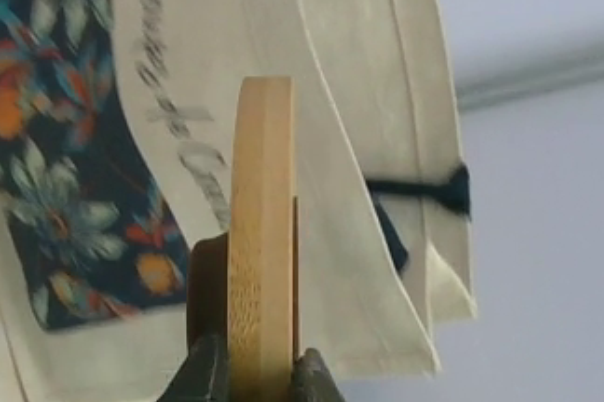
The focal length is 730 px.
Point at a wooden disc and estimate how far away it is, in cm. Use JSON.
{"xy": [260, 287], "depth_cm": 13.2}
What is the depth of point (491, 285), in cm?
87.0
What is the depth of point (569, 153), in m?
0.863
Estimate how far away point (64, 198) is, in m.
0.385
